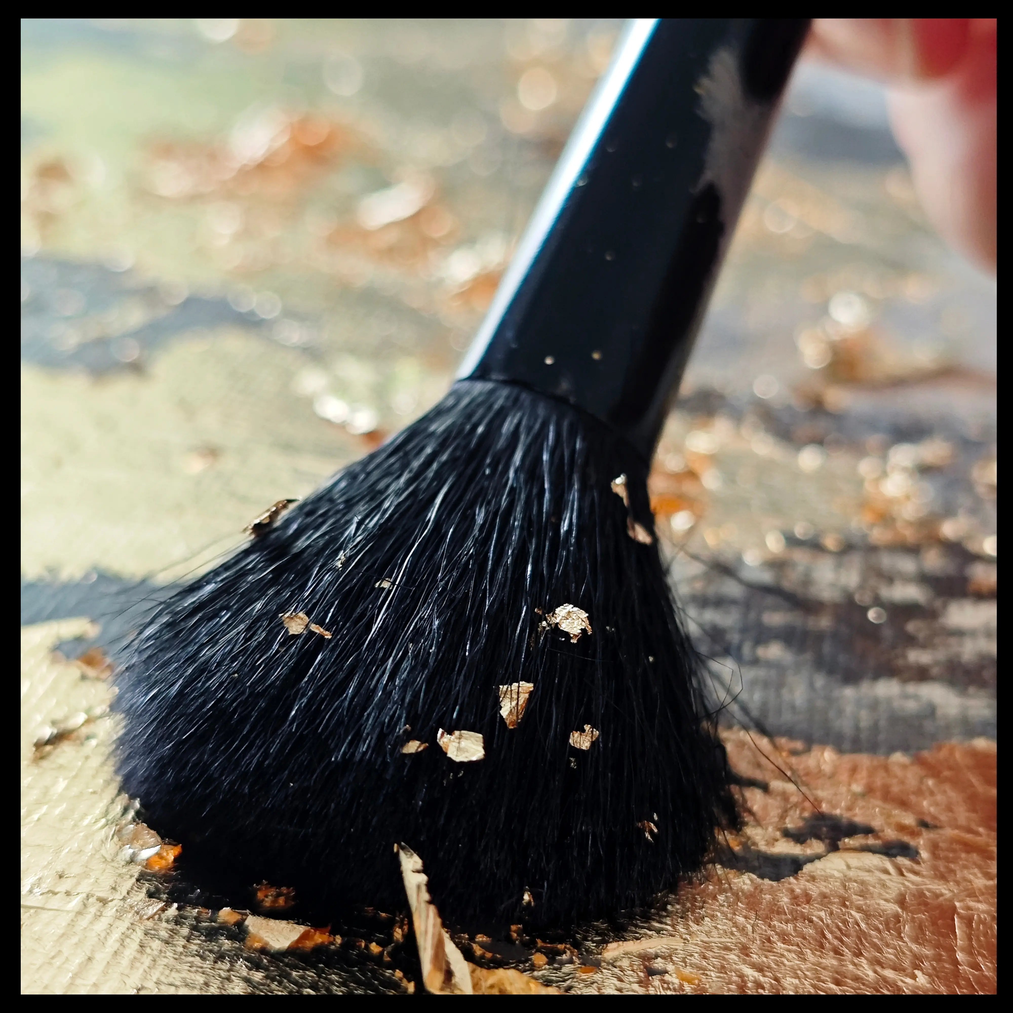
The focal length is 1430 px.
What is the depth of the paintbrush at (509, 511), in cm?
10.0
